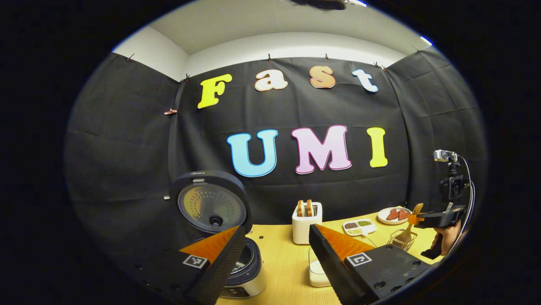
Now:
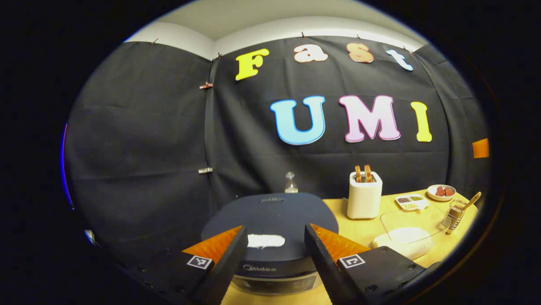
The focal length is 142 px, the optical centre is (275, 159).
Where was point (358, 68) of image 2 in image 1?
[317, 96]
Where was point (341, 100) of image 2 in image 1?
[294, 133]
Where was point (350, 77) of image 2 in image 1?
[307, 107]
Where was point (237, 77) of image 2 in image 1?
[199, 106]
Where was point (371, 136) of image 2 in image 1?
[321, 168]
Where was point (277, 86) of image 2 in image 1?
[234, 118]
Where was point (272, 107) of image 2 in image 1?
[228, 140]
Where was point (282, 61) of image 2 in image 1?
[242, 89]
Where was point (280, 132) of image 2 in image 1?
[235, 165]
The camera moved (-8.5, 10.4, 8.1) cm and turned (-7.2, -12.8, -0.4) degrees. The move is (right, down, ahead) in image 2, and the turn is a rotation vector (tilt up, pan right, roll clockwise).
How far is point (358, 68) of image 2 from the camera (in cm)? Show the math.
Same point in image 1: (317, 96)
Lens distortion: too large to triangulate
Depth ≈ 62.4 cm
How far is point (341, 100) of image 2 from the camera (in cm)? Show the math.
Same point in image 1: (294, 133)
Lens distortion: too large to triangulate
Depth ≈ 70.7 cm
